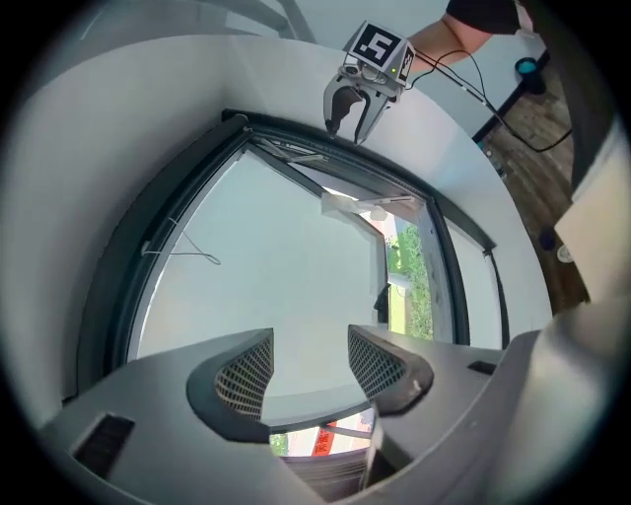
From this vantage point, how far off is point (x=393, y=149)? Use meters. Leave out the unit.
0.438

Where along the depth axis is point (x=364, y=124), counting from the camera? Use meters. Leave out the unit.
0.196

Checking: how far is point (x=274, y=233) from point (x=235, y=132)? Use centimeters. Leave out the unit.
34.3

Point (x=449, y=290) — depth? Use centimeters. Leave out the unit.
37.0

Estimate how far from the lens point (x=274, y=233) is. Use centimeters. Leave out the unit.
44.1

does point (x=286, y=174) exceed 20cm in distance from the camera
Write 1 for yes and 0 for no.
1

